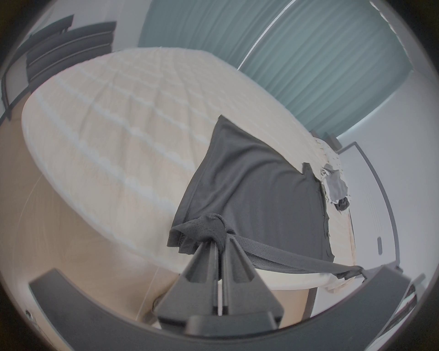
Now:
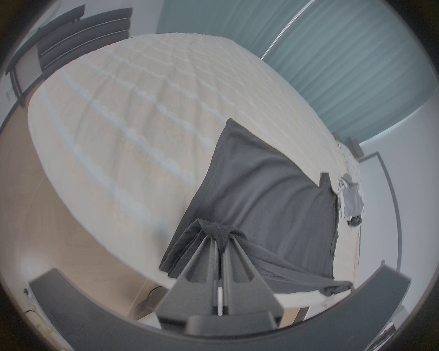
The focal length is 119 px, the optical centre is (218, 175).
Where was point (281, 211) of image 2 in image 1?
[271, 193]
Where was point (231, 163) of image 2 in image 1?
[223, 153]
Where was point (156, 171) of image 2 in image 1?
[160, 161]
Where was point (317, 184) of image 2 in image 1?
[300, 172]
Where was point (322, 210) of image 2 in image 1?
[309, 194]
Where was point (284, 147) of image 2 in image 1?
[265, 142]
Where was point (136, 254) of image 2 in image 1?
[146, 236]
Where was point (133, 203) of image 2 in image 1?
[142, 187]
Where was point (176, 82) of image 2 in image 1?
[168, 90]
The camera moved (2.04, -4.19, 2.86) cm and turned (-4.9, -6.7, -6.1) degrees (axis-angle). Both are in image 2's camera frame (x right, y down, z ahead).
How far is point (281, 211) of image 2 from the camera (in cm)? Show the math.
Match in image 1: (271, 193)
Lens distortion: too large to triangulate
Depth by eye ≈ 22.8 cm
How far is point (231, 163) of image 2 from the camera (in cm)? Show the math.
Match in image 1: (223, 153)
Lens distortion: small
Corrected for the turn = (223, 153) rotated by (4.9, 6.7, 6.1) degrees = (240, 143)
Parallax in y = 143 - 163 = -20 px
Pixels from centre = 143 - 175 = -32 px
Depth = (focal length * move down - pixels from centre * move ahead) / parallax = (119 * (-4.19) - (-32) * 2.86) / (-20) = (-498.61 - (-91.52)) / (-20) = -407.09 / (-20) = 20.4 cm
